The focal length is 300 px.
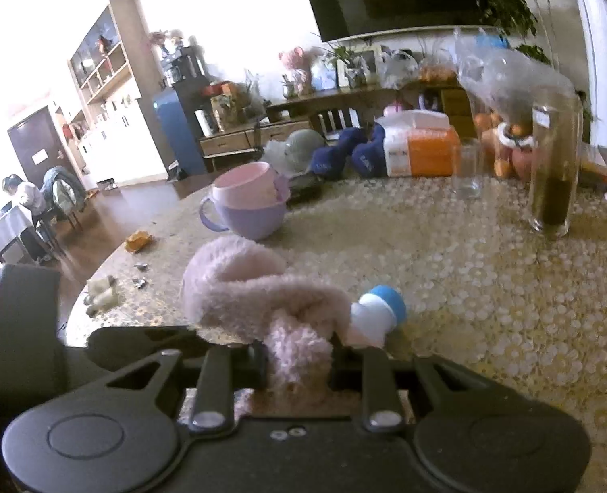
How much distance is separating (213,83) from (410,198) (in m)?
2.639

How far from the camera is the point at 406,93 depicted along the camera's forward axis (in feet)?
5.231

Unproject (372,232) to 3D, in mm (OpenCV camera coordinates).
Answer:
(92, -19, 394)

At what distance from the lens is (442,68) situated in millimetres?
1375

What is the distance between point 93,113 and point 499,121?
4817 millimetres

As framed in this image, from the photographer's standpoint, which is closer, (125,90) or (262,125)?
(262,125)

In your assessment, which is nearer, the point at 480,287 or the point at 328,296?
the point at 328,296

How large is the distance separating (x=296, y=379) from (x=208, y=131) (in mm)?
2711

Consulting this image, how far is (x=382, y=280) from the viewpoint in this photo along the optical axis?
1.036 ft

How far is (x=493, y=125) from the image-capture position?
42.8 centimetres

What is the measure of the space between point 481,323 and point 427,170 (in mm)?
318

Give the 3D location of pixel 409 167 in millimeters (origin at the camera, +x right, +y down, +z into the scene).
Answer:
(183, -137, 483)

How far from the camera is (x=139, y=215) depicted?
8.148 feet

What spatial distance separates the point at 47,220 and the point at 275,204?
3.736 meters

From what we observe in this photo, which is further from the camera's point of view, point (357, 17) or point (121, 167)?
point (121, 167)

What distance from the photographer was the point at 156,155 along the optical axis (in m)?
2.960

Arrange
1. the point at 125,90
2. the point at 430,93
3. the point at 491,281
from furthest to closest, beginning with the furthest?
the point at 125,90
the point at 430,93
the point at 491,281

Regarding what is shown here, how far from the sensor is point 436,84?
1.361m

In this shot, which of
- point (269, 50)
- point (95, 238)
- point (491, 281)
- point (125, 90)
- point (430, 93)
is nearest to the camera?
point (491, 281)

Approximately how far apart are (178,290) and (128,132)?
3529mm

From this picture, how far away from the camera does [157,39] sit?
2.238 meters

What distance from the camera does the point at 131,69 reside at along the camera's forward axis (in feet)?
7.820

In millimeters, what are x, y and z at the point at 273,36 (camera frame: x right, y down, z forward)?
(-219, -1607, 1868)
